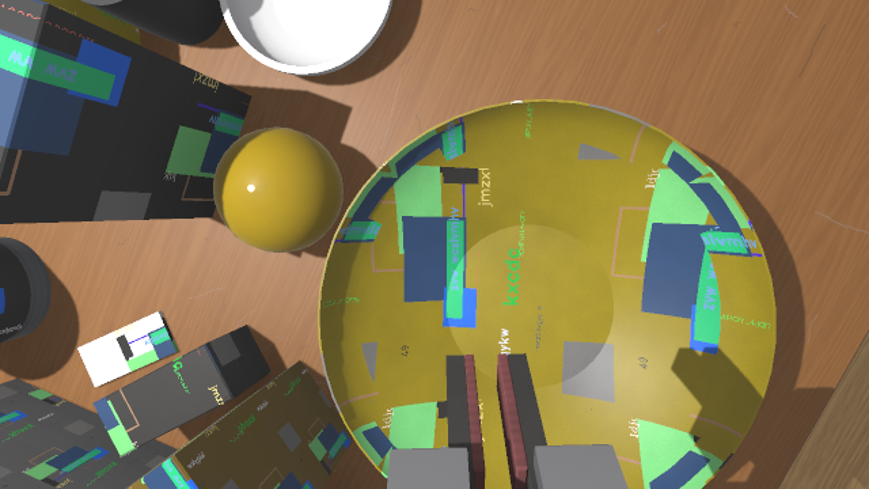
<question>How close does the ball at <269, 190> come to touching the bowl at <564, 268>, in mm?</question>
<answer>14 millimeters</answer>
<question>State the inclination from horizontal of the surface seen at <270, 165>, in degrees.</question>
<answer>25°</answer>
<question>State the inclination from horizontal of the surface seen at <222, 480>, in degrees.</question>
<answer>90°</answer>
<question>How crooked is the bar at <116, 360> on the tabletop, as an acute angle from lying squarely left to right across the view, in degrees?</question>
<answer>24°</answer>
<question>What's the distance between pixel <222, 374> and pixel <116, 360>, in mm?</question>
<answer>106 millimeters</answer>
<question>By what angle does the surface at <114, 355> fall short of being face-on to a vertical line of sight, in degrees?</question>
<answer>0°</answer>
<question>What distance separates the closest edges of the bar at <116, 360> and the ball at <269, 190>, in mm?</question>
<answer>91 millimeters</answer>
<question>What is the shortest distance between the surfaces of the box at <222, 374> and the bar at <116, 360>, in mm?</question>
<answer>6 millimeters</answer>
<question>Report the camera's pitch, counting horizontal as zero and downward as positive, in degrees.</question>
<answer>82°</answer>
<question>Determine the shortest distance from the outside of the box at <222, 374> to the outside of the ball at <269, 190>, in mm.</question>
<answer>56 millimeters</answer>
